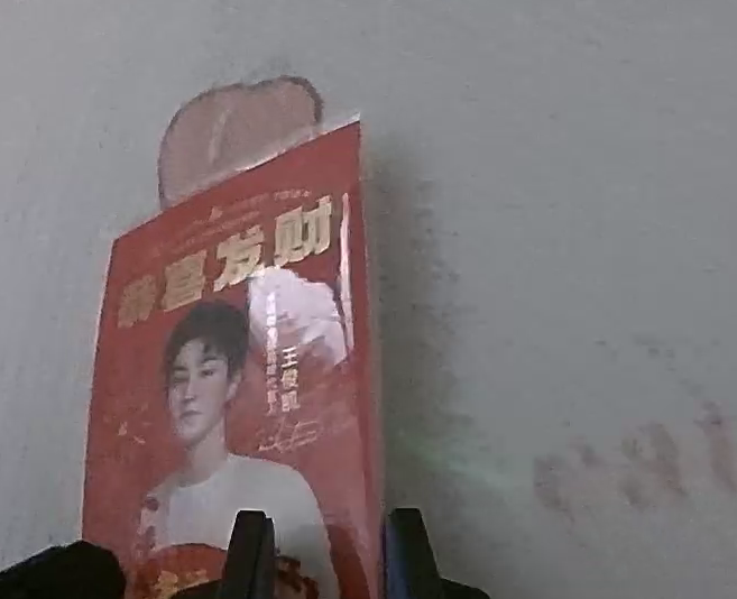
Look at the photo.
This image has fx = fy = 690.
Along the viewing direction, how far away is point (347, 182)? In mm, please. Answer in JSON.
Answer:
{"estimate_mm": 152}
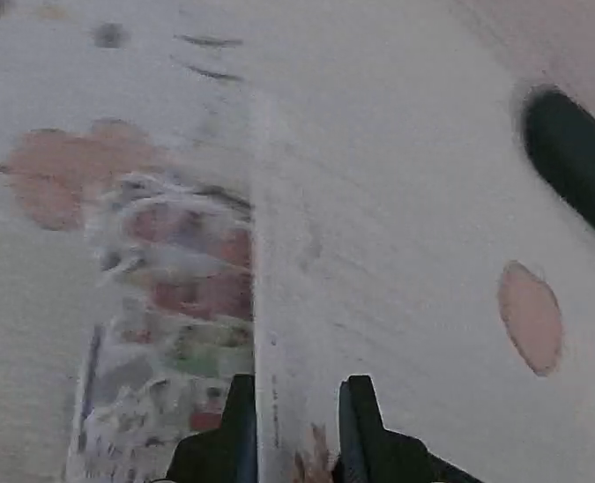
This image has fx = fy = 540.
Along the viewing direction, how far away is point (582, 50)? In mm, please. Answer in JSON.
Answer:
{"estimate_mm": 290}
